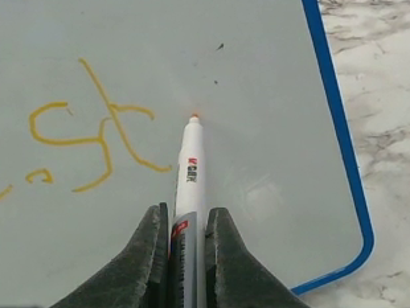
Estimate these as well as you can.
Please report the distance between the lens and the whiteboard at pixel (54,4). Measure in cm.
18.7 cm.
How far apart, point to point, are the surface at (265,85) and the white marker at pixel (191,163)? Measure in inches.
2.3 in.
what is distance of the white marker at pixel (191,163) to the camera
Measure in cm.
17.6 cm.
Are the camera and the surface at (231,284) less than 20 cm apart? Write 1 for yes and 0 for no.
1
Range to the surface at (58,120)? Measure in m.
0.210 m.
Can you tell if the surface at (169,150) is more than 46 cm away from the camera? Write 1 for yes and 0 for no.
0
